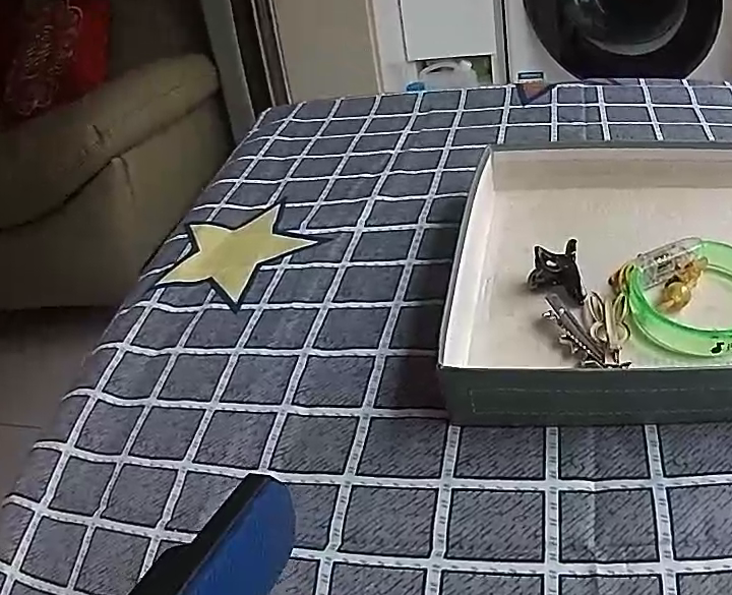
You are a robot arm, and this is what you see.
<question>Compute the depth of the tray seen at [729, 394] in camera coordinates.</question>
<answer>About 22.2 centimetres</answer>
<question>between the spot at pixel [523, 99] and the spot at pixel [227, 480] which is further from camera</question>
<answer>The spot at pixel [523, 99]</answer>
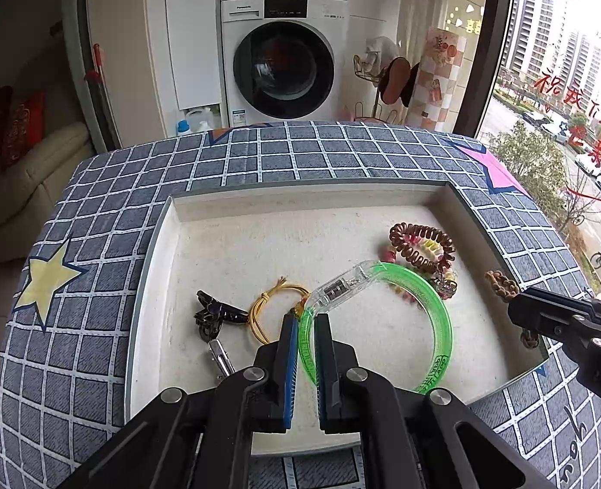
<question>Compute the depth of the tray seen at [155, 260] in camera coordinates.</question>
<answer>About 18.8 centimetres</answer>
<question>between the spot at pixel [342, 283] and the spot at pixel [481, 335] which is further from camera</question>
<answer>The spot at pixel [481, 335]</answer>
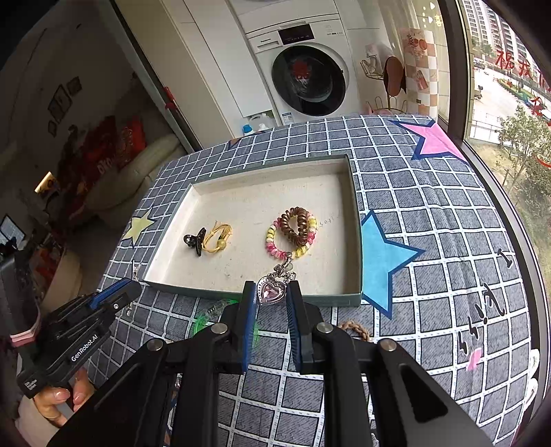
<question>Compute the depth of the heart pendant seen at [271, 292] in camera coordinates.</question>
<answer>About 13.5 centimetres</answer>
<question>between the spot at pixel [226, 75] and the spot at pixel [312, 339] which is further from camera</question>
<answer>The spot at pixel [226, 75]</answer>
